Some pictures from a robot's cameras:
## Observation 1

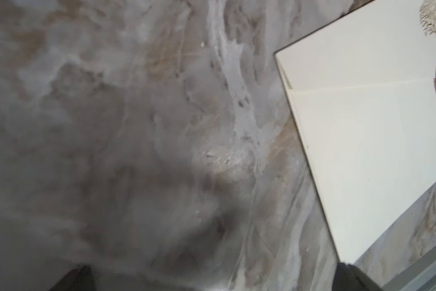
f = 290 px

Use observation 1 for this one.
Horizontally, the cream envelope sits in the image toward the right.
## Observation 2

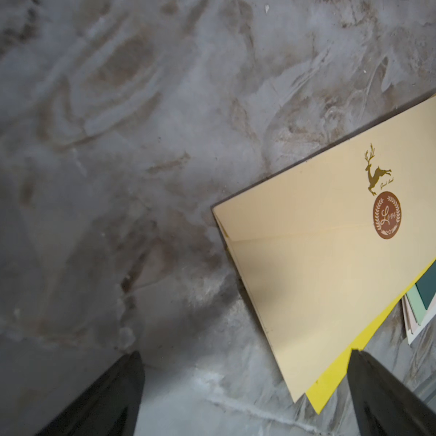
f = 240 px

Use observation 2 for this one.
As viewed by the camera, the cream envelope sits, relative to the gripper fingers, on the right.
